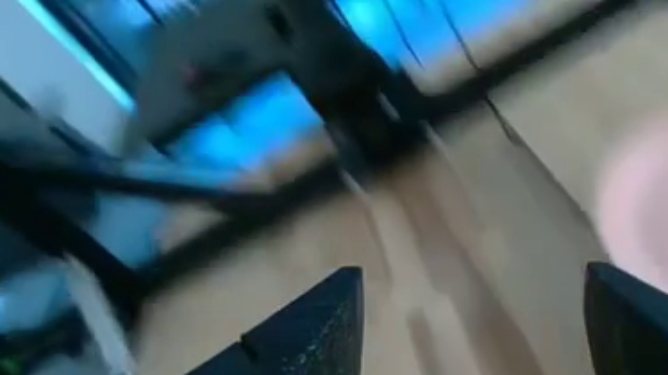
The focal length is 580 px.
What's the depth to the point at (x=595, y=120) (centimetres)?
47.6 cm.
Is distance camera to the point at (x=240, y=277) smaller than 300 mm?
No.
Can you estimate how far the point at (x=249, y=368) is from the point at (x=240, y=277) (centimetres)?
63.1 cm.
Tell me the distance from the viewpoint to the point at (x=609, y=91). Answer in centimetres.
48.8 cm.
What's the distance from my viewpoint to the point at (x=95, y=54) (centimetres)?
343.3 cm.
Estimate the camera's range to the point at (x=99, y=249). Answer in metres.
0.719 m.
